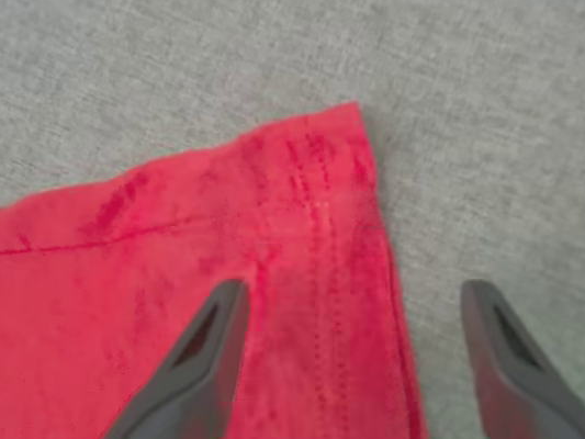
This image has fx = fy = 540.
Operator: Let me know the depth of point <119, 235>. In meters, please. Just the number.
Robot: 0.136
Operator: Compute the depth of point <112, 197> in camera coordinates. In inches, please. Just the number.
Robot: 5.4
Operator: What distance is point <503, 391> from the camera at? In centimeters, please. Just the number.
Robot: 7.6
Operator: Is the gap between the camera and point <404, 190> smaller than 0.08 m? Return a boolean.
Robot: False
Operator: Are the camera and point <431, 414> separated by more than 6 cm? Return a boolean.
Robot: True
